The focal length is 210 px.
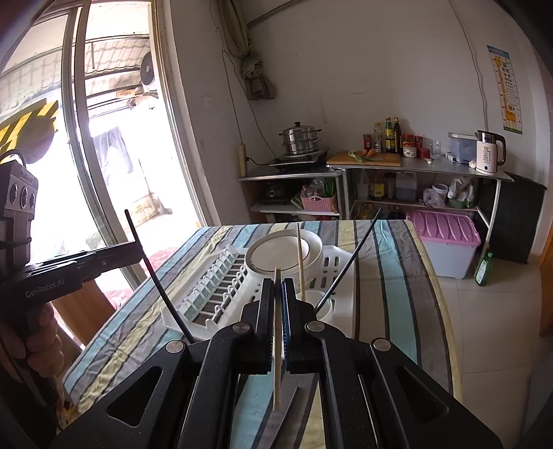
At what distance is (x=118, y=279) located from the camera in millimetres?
957

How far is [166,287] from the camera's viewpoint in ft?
1.65

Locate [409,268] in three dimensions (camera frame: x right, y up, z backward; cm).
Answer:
(28.7, -7.9, -38.5)

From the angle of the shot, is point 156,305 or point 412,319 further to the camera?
point 156,305

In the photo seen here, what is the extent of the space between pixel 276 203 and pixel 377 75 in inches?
49.14

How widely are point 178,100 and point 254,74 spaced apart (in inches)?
26.85

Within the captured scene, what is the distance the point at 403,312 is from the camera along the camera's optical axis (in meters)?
0.30

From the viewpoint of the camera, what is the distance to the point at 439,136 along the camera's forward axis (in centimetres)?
104.0

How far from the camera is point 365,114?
1.27 metres

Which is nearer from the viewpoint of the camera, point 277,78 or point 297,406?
point 297,406

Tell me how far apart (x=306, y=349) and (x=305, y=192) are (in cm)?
136.1

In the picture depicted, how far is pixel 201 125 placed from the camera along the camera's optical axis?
1.16 meters

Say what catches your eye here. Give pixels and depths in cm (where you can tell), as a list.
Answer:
- pink-lidded bin (446, 242): 94.4 cm
- pale wooden chopstick (277, 345)
- white cup (322, 304): 29.3 cm
- green bottle (484, 267)

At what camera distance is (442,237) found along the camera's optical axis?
0.97 metres

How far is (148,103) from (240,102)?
1.86m

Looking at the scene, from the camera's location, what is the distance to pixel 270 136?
170.4cm

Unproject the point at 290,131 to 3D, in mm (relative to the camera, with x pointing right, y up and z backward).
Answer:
(102, 669, -1302)

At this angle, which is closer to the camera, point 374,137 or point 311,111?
point 374,137
